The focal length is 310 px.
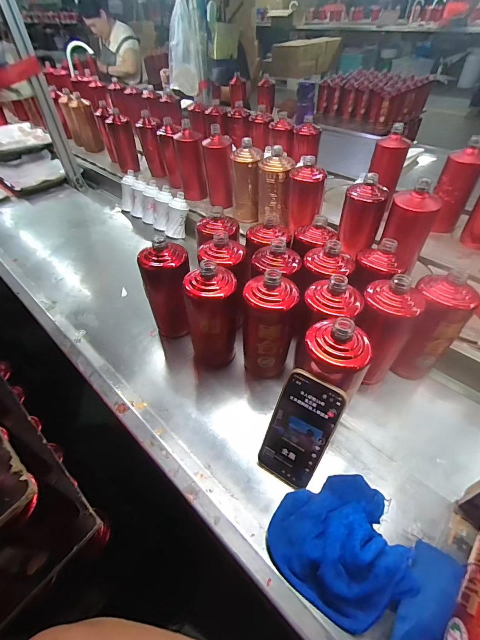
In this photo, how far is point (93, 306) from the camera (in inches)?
26.36

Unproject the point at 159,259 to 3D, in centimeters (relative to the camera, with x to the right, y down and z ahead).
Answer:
(-13.4, -10.1, 51.2)

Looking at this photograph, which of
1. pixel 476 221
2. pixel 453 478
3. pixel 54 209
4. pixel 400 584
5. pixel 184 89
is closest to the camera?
pixel 400 584

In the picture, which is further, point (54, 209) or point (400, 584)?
point (54, 209)

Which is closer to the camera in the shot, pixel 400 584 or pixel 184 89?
pixel 400 584

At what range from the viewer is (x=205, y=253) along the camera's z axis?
52.1 centimetres

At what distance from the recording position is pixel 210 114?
1.01 m

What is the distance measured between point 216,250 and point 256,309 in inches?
5.80

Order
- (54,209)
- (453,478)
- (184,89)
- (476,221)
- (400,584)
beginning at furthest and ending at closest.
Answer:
1. (184,89)
2. (54,209)
3. (476,221)
4. (453,478)
5. (400,584)

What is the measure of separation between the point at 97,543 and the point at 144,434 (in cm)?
24.5

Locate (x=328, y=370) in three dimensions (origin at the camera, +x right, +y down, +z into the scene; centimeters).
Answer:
(10.7, 6.2, 37.4)

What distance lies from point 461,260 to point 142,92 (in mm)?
1220

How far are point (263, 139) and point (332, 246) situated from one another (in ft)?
2.14

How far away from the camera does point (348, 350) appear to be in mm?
375

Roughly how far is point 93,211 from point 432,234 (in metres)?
1.06

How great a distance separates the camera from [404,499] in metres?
0.41

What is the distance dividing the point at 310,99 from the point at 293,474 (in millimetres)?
1221

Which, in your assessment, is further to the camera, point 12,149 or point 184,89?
point 184,89

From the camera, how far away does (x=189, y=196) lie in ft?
3.18

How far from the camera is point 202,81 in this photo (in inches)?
45.67

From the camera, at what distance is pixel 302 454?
400 millimetres

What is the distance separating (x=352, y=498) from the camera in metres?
0.39

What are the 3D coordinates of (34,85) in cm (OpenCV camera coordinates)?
(-52.8, -60.5, 79.5)
